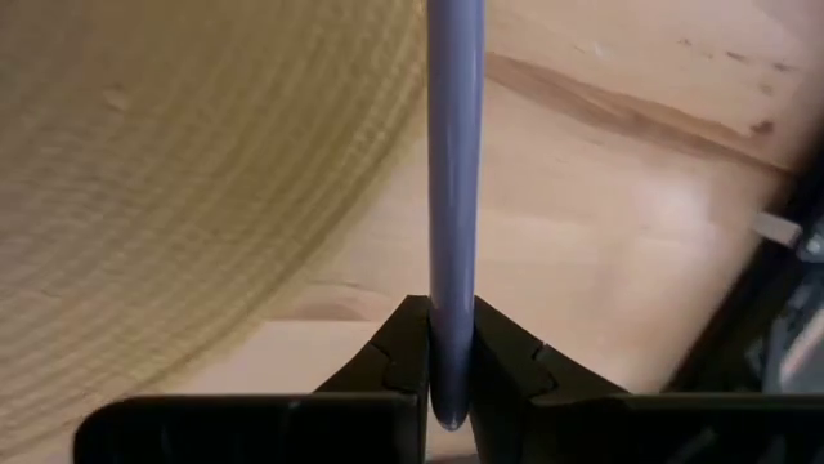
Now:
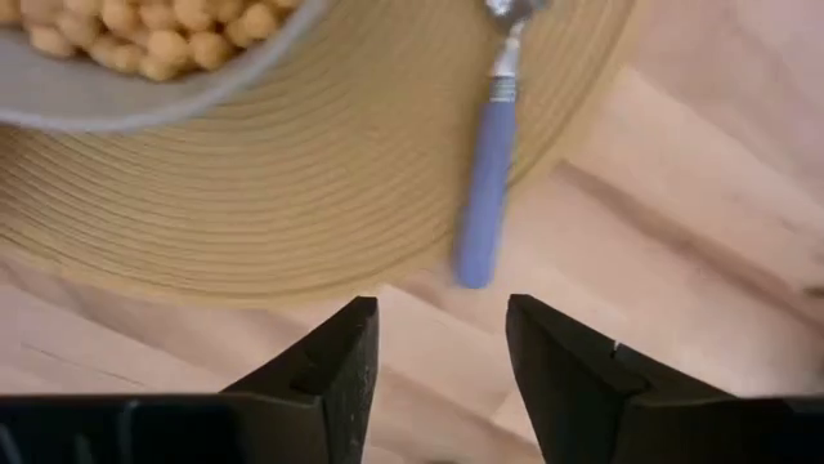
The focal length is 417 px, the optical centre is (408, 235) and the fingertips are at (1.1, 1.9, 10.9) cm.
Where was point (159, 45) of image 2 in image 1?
out of view
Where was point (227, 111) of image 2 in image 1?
out of view
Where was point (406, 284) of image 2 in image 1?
[295, 310]
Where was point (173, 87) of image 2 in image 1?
out of view
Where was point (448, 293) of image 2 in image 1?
[361, 296]
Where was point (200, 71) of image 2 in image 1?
out of view
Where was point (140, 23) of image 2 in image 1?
out of view
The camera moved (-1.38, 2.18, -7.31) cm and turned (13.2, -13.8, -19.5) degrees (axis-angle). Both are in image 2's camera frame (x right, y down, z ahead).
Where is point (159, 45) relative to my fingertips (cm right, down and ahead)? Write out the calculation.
In image 1: out of view, so can't triangulate
Depth by eye ≈ 13.3 cm
Right of the camera ≈ -8.1 cm
Down from the camera ≈ -6.1 cm
From the fingertips = (right, down, depth) − fingertips = (-8.1, -6.1, 13.3) − (1.1, 1.9, 10.9) = (-9.2, -8.0, 2.4) cm
Between the fingers? no
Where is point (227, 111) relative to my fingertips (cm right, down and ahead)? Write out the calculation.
In image 1: out of view, so can't triangulate
Depth by eye ≈ 17.4 cm
Right of the camera = (x − centre x) × depth / focal length = (227 − 408) × 17.4 / 417 = -7.6 cm
Down from the camera = (y − centre y) × depth / focal length = (111 − 235) × 17.4 / 417 = -5.2 cm
From the fingertips = (right, down, depth) − fingertips = (-7.6, -5.2, 17.4) − (1.1, 1.9, 10.9) = (-8.7, -7.1, 6.5) cm
Between the fingers? no
